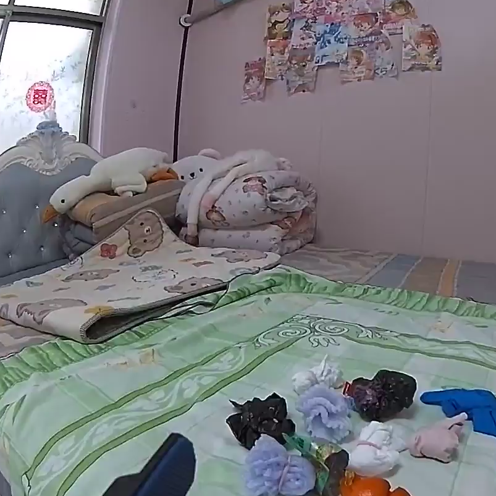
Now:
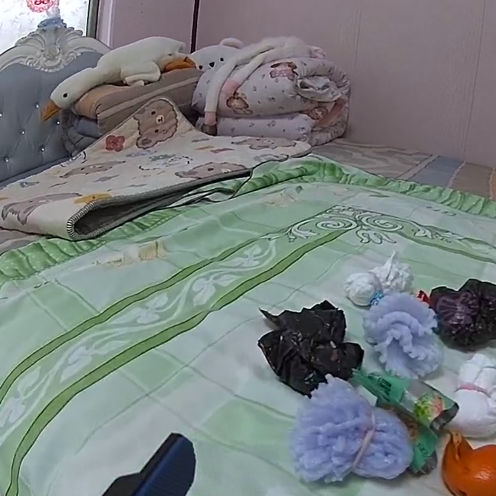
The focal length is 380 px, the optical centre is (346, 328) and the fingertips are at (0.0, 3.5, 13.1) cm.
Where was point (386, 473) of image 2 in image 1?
[298, 491]
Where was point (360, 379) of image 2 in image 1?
[288, 439]
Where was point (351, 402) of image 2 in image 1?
[273, 448]
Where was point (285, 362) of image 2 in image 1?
[243, 433]
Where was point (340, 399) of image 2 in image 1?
[266, 446]
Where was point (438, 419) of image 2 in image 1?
[332, 460]
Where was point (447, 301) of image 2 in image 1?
[360, 388]
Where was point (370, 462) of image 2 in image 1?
[288, 485]
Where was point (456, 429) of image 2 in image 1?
[351, 469]
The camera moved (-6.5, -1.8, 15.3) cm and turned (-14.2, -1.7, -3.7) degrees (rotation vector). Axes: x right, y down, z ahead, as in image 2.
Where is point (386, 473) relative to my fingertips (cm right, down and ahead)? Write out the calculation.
Match in image 1: (298, 491)
Lens distortion: too large to triangulate
Depth by eye: about 20.6 cm
Right of the camera: about 2.3 cm
Down from the camera: about 8.3 cm
Offset = (right, down, depth) - fingertips = (2.3, 8.3, 20.6) - (0.0, 3.5, 13.1) = (2.3, 4.8, 7.5) cm
Is that point where the fingertips would close? no
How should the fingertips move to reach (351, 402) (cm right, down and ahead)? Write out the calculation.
Match in image 1: (273, 448)
Lens distortion: too large to triangulate
Depth by eye: about 20.4 cm
Right of the camera = (x - centre x) * depth / focal length = (351 - 346) * 20.4 / 380 = 0.3 cm
Down from the camera = (y - centre y) * depth / focal length = (402 - 328) * 20.4 / 380 = 4.0 cm
Offset = (right, down, depth) - fingertips = (0.3, 4.0, 20.4) - (0.0, 3.5, 13.1) = (0.3, 0.5, 7.3) cm
Is that point where the fingertips would close? no
